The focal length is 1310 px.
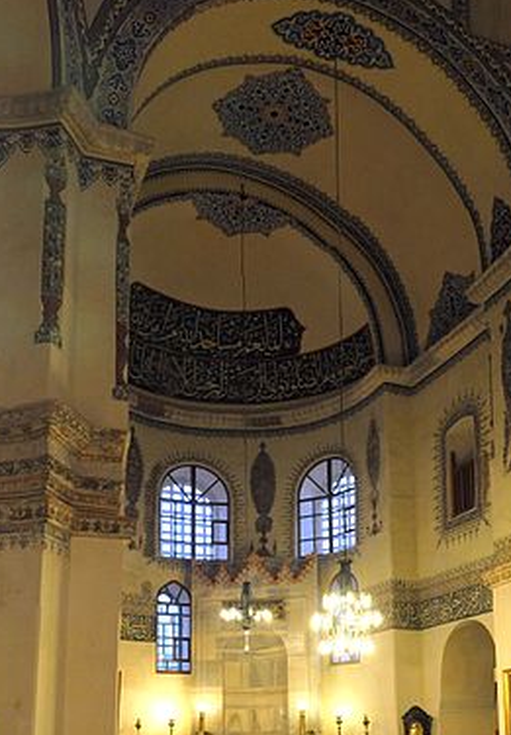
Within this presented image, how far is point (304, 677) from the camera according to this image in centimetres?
1992

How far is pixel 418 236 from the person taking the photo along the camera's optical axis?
1758cm

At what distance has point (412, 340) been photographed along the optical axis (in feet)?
61.2

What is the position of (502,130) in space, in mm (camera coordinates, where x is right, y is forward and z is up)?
(2847, 14929, 2737)

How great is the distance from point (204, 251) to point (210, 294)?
3.05 ft

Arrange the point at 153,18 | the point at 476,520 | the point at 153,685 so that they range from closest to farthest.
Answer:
the point at 153,18, the point at 476,520, the point at 153,685

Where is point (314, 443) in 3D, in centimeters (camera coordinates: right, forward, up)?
(94, 2097, -121)

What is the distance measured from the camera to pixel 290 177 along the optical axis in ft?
59.8

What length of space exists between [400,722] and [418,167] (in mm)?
7294

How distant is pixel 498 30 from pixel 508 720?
26.1 ft

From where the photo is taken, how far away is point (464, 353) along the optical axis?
17015 mm

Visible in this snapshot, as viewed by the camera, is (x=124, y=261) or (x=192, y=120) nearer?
(x=124, y=261)

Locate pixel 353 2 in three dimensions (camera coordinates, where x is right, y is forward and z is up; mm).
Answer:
(1082, 14395, 4048)

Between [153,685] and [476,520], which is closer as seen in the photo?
[476,520]

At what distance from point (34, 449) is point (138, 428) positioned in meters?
9.51

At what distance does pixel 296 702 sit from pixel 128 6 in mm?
11062

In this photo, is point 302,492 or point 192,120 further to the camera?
point 302,492

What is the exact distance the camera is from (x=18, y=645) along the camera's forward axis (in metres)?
11.0

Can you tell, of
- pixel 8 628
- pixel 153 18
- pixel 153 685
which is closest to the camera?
pixel 8 628

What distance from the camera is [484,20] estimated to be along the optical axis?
15207mm

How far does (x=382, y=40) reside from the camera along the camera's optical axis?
48.8ft

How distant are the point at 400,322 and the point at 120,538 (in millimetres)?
7817

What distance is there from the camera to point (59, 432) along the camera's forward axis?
11479 millimetres
